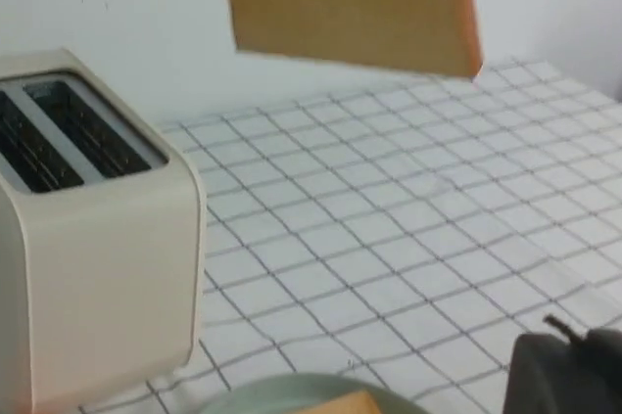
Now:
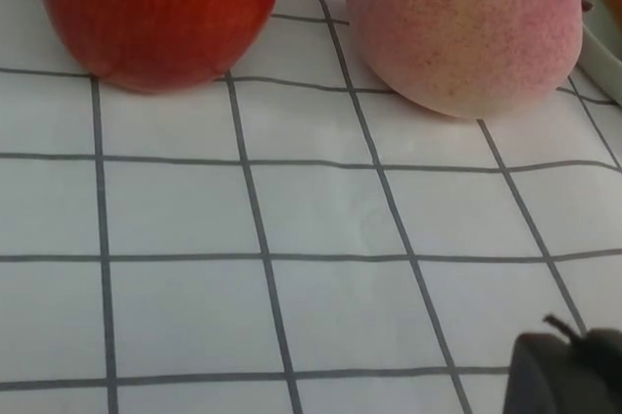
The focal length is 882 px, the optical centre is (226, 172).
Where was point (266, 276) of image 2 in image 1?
out of view
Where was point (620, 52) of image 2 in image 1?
out of view
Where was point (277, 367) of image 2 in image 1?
out of view
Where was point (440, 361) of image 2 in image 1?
out of view
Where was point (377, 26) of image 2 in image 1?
out of view
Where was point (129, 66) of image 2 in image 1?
out of view
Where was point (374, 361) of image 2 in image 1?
out of view
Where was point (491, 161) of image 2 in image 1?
out of view
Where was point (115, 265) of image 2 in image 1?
out of view
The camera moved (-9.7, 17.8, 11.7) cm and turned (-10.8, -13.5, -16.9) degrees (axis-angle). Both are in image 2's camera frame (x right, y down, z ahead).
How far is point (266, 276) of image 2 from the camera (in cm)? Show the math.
In image 1: out of view, so can't triangulate
Estimated depth ≈ 26.2 cm
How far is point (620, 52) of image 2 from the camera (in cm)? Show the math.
In image 1: out of view, so can't triangulate
Estimated depth ≈ 37.1 cm
